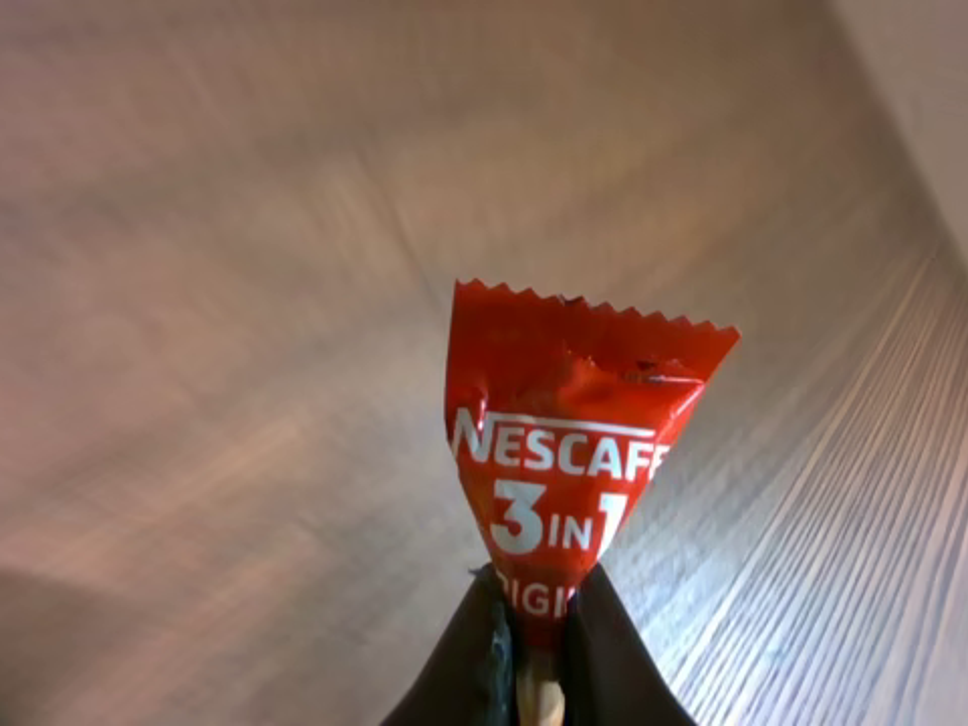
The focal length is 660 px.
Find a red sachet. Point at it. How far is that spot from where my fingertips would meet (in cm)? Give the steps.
Where the fingertips would meet: at (543, 596), depth: about 9.5 cm
Red sachet: at (577, 376), depth: about 8.8 cm
Ahead = object depth - fingertip depth = 8.8 - 9.5 = -0.7 cm
Right of the fingertips: about 0.5 cm
Down from the fingertips: about -3.2 cm
Total distance = sqrt(ahead^2 + right^2 + down^2) = sqrt((-0.7)^2 + 0.5^2 + (-3.2)^2) = 3.3 cm
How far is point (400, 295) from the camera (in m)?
0.214
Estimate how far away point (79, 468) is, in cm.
15.1
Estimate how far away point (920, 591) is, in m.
0.369
